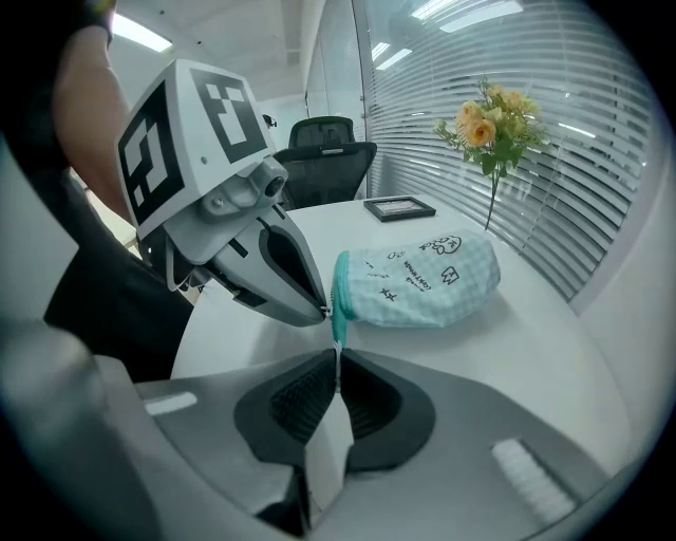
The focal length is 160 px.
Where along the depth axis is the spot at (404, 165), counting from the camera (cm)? 59.8 cm.
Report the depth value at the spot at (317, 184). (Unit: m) 0.759 m.
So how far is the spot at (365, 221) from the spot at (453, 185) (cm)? 32.4 cm.
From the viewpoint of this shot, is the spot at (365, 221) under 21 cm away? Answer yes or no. No.
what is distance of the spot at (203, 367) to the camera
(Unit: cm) 13.3 cm.
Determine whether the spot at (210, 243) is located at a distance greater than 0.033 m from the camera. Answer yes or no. Yes.
